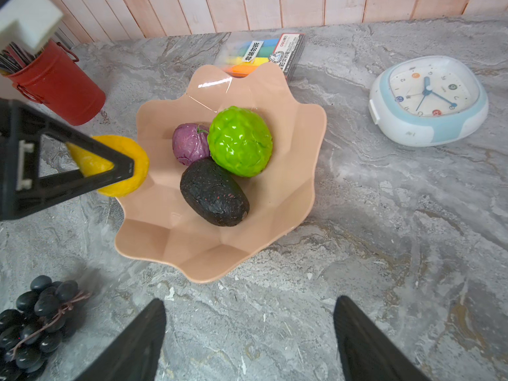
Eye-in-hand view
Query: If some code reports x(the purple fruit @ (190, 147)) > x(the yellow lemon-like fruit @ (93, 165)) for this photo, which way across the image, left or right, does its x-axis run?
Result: right
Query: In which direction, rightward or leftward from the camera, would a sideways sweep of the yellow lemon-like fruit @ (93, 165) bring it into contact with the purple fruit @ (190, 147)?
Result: rightward
